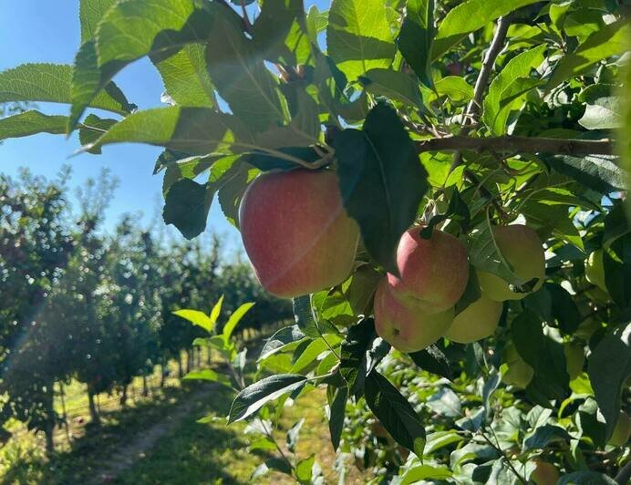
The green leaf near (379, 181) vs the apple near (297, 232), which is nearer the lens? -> green leaf
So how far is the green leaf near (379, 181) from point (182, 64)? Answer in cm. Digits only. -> 16.8
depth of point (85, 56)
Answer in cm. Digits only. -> 42.9
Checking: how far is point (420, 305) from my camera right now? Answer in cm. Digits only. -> 58.9
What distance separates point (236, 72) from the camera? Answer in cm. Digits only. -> 47.6
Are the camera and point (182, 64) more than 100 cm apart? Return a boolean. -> False
